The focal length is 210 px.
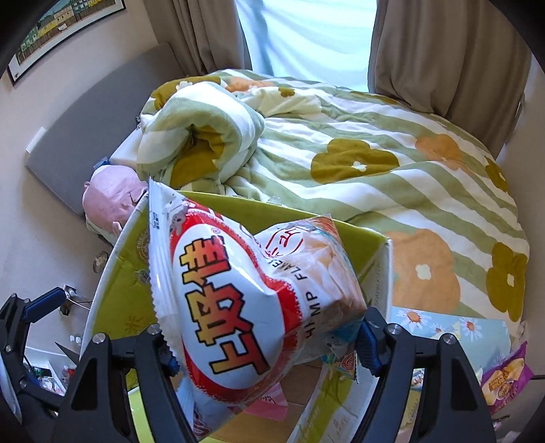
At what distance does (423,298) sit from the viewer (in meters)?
0.371

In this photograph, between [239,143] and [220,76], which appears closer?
[239,143]

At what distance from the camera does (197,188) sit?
42.5 centimetres

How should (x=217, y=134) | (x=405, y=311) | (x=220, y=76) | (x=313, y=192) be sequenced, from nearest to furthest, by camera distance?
(x=405, y=311) → (x=217, y=134) → (x=313, y=192) → (x=220, y=76)

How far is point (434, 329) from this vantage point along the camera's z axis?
0.211m

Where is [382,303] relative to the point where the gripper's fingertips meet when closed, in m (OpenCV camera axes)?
(0.080, 0.017, 0.006)

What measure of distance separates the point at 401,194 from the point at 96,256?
1.375m

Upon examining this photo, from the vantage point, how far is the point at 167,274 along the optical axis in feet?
0.204

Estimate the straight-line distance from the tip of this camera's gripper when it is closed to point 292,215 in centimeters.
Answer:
7.1

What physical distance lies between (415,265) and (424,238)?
0.094m

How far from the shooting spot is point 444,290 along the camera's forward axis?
37.3cm

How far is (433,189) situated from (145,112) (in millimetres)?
1069

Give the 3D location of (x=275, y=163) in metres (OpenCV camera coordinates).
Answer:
(0.006, -0.209, 0.614)

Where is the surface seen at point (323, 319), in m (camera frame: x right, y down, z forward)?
(0.018, 0.032, 0.071)

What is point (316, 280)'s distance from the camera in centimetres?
7.3

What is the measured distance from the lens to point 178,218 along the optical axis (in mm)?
70

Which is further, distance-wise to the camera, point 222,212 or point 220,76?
point 220,76

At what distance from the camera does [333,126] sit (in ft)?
2.227

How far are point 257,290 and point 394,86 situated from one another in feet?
3.817

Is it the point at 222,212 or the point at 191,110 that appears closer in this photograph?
the point at 222,212

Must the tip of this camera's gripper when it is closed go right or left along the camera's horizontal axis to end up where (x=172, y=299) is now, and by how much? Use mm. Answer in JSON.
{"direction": "left", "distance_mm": 34}

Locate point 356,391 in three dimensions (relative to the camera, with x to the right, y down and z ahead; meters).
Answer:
(0.062, 0.118, 0.113)

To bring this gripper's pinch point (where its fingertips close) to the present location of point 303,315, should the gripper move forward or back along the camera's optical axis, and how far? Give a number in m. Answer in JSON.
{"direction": "back", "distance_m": 0.065}

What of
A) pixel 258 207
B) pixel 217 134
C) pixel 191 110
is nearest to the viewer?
pixel 258 207

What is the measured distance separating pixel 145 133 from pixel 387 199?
0.599m

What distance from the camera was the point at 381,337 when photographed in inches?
2.77

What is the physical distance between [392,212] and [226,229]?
534mm
